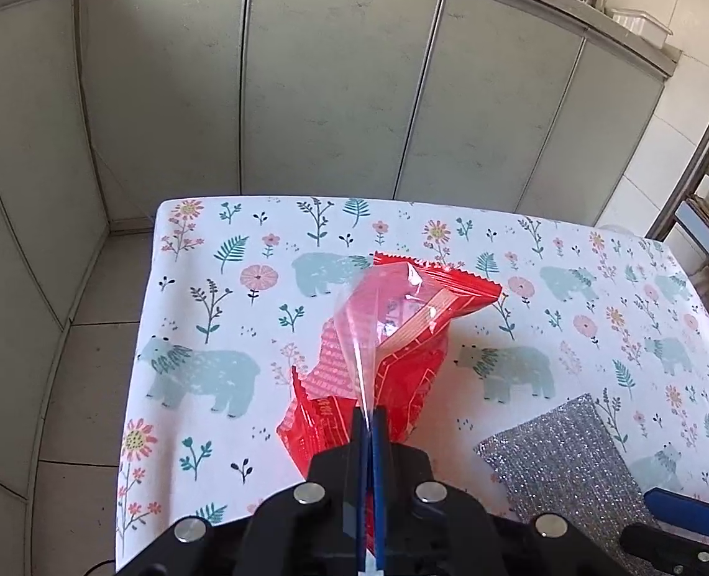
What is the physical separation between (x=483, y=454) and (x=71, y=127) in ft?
3.008

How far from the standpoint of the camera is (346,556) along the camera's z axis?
60 mm

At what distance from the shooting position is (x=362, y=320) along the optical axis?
0.144 metres

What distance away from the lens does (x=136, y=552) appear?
105mm

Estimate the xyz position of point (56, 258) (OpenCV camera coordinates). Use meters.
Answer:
(-0.616, -0.078, 0.617)

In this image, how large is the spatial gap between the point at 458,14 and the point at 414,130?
314 millimetres

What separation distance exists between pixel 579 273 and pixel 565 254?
0.070ft

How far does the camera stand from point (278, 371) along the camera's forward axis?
0.184 metres

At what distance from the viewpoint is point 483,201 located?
41.92 inches

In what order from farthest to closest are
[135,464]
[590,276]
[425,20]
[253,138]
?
1. [253,138]
2. [425,20]
3. [590,276]
4. [135,464]

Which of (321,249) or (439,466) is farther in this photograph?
(321,249)

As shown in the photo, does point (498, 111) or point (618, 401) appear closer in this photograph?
point (618, 401)

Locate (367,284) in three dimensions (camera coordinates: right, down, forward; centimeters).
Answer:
(0.5, -0.1, 15.8)

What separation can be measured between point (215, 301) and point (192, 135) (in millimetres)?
736

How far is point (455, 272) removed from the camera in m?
0.158

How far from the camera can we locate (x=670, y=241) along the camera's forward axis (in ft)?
2.834

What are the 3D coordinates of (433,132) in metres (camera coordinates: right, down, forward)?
(0.190, -0.387, 0.881)

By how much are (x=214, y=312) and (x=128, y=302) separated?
2.330 ft

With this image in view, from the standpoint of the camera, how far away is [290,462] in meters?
0.153

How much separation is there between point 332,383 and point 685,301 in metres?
0.389

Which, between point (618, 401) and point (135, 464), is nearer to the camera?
point (135, 464)

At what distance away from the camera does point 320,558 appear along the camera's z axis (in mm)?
60

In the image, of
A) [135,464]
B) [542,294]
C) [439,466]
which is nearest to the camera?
[135,464]
